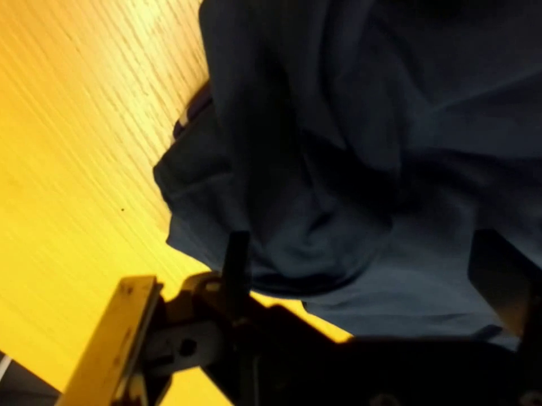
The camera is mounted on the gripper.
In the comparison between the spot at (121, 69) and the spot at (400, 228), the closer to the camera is the spot at (400, 228).
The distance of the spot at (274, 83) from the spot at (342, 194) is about 44 mm.
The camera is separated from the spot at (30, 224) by 252 mm.
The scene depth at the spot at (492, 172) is 152 mm.
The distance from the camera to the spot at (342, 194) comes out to 144 mm.
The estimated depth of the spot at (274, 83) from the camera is 137 mm.
